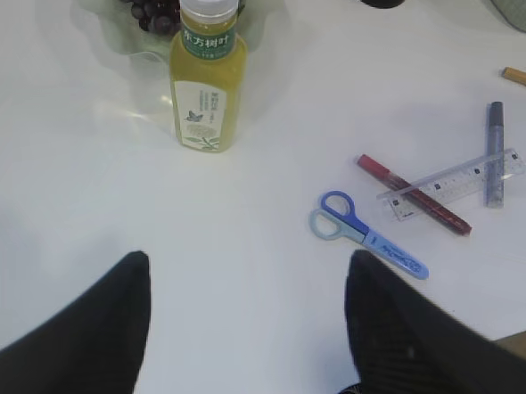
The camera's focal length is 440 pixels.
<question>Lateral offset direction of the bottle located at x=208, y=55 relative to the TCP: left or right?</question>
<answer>Left</answer>
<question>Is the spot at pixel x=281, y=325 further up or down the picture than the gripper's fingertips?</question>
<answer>Down</answer>
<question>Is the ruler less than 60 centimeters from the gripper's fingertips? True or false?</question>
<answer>True</answer>
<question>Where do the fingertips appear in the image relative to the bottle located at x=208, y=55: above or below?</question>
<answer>Below</answer>
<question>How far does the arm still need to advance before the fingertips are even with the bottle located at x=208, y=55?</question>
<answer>23.3 centimeters</answer>
